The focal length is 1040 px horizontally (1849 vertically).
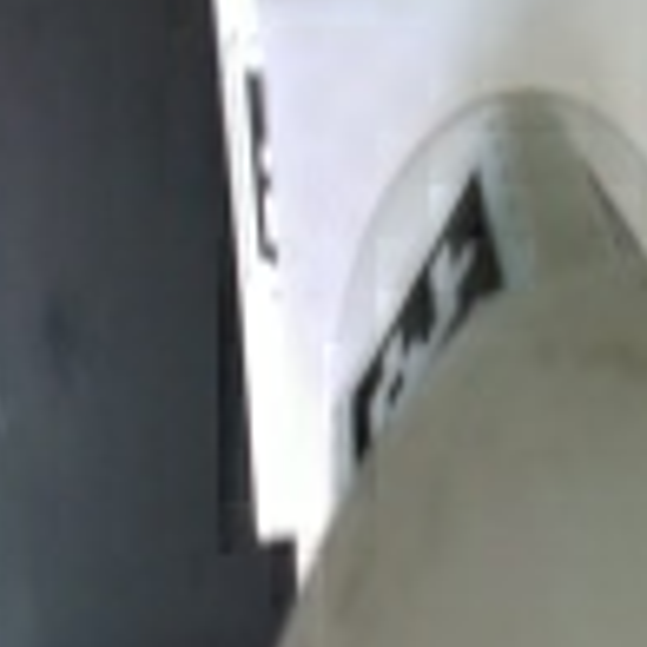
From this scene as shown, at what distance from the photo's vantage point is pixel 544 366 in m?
0.066

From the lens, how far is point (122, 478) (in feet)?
0.686

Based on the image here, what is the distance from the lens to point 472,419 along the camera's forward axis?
66 mm

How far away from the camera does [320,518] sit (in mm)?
138

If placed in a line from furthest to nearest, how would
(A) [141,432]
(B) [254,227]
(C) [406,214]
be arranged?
1. (A) [141,432]
2. (B) [254,227]
3. (C) [406,214]

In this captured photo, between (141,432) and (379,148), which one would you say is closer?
(379,148)

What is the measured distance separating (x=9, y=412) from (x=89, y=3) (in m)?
0.047

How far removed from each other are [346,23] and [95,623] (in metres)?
0.115

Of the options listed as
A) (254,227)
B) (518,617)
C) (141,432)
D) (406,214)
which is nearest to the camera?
(518,617)

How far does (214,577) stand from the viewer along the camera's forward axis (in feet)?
0.697

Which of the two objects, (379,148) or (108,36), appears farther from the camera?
(108,36)

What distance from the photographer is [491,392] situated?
66 millimetres

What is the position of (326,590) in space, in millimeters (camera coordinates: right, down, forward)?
(0, 10, 67)

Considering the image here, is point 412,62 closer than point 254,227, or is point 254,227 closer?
point 412,62

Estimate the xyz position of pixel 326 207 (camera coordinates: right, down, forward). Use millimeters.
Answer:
(0, -8, 130)

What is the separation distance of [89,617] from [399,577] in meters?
0.163

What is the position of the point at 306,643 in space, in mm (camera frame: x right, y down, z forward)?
(-1, 11, 66)

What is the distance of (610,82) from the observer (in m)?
0.124

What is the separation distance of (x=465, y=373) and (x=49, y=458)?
15.3 centimetres

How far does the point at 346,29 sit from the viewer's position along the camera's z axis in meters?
0.125

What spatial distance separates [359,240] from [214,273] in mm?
73

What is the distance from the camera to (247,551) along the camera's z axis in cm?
21.1

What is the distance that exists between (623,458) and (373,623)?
1.6cm
